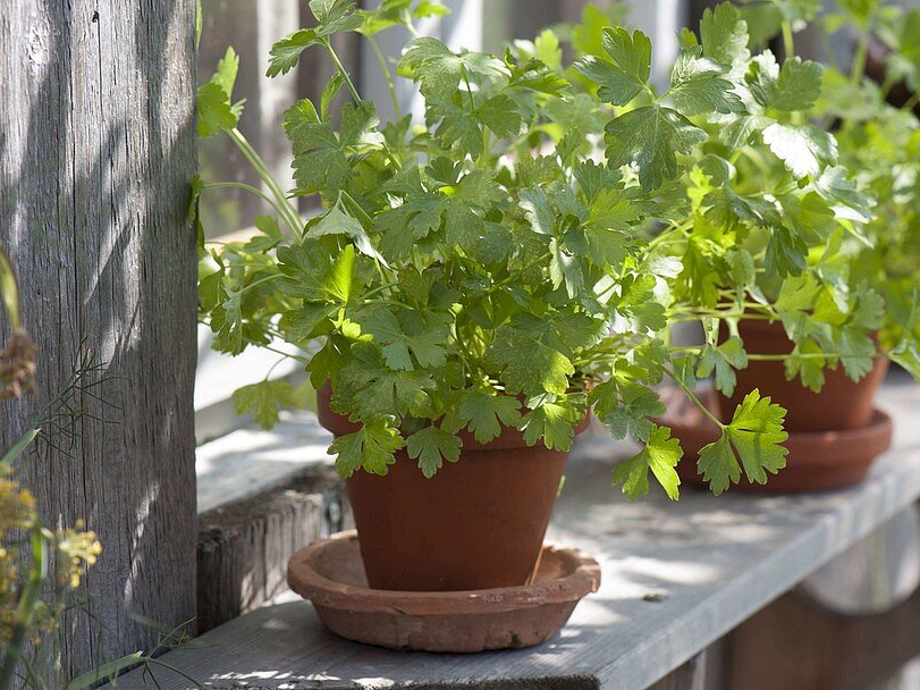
What's the depth to the terracotta saucer at column 438, row 609? I need it in centimetres. Answer: The camera is 118.0 cm from the terracotta saucer at column 438, row 609.
From the camera, how far is pixel column 515, row 570? I need it in centimetres. Answer: That's 122.4 cm.
does the terracotta pot at column 453, row 514 exceed 300 cm in distance from the camera
Write 1 for yes and 0 for no. Answer: 0
Estimate how far from the lens pixel column 718, row 271 is. I need it in centimetres. Answer: 123.8 cm.
Find the depth of pixel column 627, row 69. I need it in centimetres. Answer: That's 112.8 cm.
How far does the terracotta pot at column 453, row 514 sit from the terracotta saucer at column 438, row 609? I need it in centimetres. Answer: That's roughly 5.4 cm.
What is the Euclidean distance between pixel column 718, row 271 and pixel column 627, row 69? I need it in centimetres. Answer: approx 16.2 cm
Pixel column 79, row 438 is how far from the camera? I need it in centimetres. Answer: The depth is 112.3 cm.
